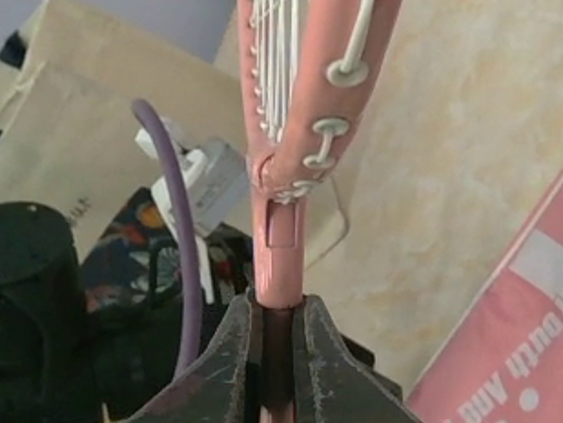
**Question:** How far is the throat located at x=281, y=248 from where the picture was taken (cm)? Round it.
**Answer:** 13 cm, roughly.

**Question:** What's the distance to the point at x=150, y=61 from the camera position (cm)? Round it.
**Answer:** Its depth is about 55 cm.

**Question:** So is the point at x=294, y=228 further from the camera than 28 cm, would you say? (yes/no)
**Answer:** no

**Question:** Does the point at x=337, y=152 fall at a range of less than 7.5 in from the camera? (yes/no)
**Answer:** yes

